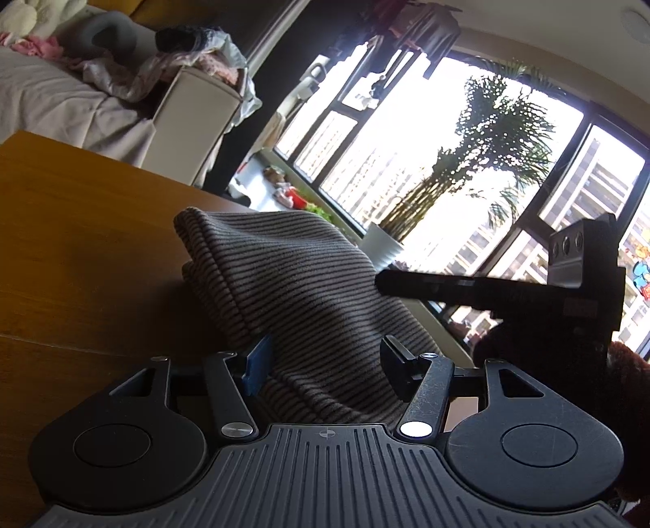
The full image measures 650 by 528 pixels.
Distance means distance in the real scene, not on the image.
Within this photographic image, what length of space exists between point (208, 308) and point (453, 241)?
7.205ft

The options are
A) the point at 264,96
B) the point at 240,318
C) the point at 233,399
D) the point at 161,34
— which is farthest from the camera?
the point at 264,96

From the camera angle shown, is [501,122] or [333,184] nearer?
[501,122]

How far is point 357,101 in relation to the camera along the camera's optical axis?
3089 millimetres

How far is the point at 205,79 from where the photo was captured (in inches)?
28.90

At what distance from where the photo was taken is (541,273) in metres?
1.70

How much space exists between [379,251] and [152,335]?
2.00 meters

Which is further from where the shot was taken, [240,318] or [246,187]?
[246,187]

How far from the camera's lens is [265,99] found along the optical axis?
1332 millimetres

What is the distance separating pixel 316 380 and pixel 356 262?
0.09 m

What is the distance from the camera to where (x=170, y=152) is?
0.81 meters

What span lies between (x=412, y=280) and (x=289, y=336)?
8.0cm

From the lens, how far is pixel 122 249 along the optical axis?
0.616ft

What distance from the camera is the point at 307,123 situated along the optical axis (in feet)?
12.08

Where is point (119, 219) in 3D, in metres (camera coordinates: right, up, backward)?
(-0.171, 0.041, -0.208)

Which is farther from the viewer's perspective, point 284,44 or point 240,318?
point 284,44

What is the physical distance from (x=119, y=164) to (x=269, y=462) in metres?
0.35

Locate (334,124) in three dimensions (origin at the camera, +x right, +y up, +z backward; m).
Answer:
(0.109, 1.717, -3.322)

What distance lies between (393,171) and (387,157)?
0.591ft

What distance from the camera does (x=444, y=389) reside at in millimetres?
77

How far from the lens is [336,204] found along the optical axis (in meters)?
3.01

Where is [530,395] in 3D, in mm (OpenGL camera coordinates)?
(59, -36, -67)

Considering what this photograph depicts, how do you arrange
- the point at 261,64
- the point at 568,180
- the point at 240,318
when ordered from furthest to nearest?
the point at 568,180 → the point at 261,64 → the point at 240,318
